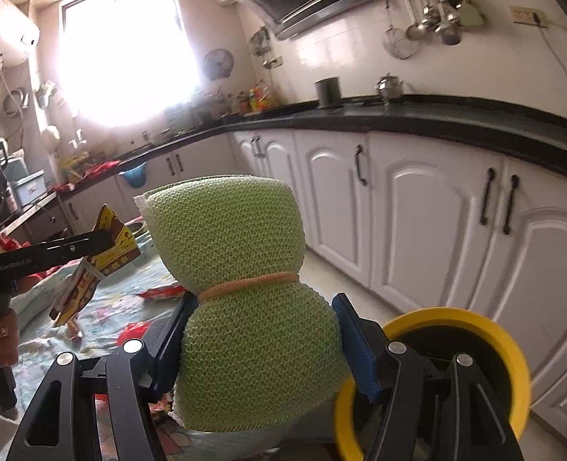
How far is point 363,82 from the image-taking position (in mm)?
1148

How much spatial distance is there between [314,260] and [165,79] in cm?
192.8

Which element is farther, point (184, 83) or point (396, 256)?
point (184, 83)

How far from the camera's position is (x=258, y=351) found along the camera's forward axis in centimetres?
8.5

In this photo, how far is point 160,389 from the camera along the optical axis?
0.061 m

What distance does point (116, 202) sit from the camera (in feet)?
4.544

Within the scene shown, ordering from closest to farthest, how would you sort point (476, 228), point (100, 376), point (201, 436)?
1. point (100, 376)
2. point (201, 436)
3. point (476, 228)

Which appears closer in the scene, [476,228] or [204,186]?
[204,186]

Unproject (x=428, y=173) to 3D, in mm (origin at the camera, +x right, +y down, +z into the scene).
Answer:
(352, -138, 520)

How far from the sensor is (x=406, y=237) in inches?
26.35

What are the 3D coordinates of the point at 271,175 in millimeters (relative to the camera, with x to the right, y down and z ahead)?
(-63, -302, 1341)

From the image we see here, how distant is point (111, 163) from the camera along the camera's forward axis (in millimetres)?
1310

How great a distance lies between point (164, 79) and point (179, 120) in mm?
431

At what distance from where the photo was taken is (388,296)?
841 mm

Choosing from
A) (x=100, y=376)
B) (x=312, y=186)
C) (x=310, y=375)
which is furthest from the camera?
(x=312, y=186)

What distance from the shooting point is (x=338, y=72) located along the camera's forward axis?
125.3 cm

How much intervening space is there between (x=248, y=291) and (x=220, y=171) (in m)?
1.714

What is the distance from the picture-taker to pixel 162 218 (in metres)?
0.109

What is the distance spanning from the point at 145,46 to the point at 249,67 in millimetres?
1008

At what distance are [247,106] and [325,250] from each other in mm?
1521

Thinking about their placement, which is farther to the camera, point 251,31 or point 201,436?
point 251,31

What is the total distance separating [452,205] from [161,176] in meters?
1.600

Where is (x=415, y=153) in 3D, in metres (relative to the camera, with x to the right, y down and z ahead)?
(0.325, -0.188, 0.532)
